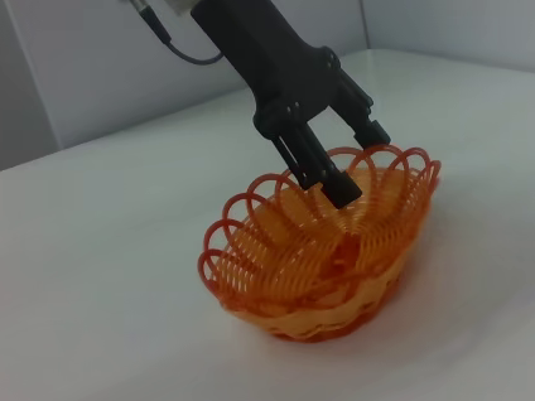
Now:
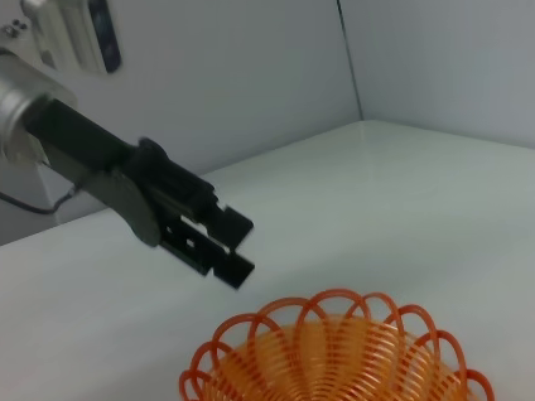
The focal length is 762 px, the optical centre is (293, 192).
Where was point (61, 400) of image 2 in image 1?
[68, 311]
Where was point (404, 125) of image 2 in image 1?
[412, 54]
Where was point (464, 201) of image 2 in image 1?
[474, 125]
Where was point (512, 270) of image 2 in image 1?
[522, 190]
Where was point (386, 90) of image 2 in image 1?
[395, 17]
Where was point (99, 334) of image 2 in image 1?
[104, 251]
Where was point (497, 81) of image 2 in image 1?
[510, 5]
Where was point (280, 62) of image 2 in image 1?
out of view
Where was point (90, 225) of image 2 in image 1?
[93, 149]
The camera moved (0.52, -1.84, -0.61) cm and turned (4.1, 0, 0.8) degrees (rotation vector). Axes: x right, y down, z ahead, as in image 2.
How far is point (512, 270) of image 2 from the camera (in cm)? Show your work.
In image 1: (522, 190)
Lens distortion: small
With the camera's turn undone = (522, 190) rotated by (-4.1, 0, -0.8) degrees = (523, 241)
Shift in y = 241 - 270 = -29 px
Pixels from centre = 241 - 192 = 49 px
Depth = (focal length * move down - pixels from centre * move ahead) / shift = (762 * (-1.84) - 49 * (-0.61)) / (-29) = (-1402.08 - (-29.89)) / (-29) = -1372.19 / (-29) = 47.3 cm
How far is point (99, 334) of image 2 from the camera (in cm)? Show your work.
In image 1: (104, 251)
Lens distortion: small
With the camera's turn undone = (104, 251) rotated by (-4.1, 0, -0.8) degrees = (104, 309)
Shift in y = 309 - 334 = -25 px
Pixels from centre = 309 - 192 = 117 px
Depth = (focal length * move down - pixels from centre * move ahead) / shift = (762 * (-1.84) - 117 * (-0.61)) / (-25) = (-1402.08 - (-71.37)) / (-25) = -1330.71 / (-25) = 53.2 cm
